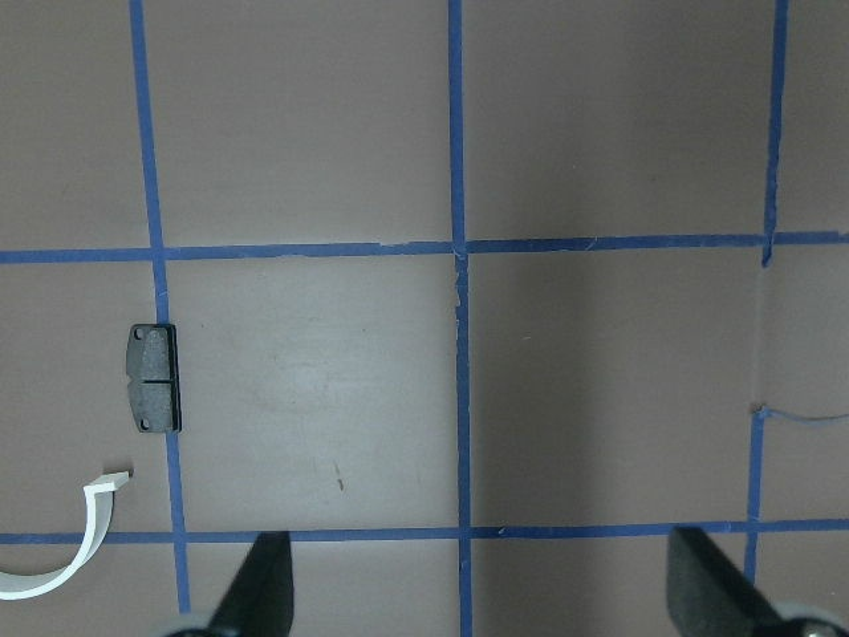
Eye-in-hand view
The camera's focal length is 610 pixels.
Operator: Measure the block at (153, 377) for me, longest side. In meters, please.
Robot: Probably 0.09 meters.
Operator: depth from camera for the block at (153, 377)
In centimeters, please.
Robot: Looks like 49 centimeters.
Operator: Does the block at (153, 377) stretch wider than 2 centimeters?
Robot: yes
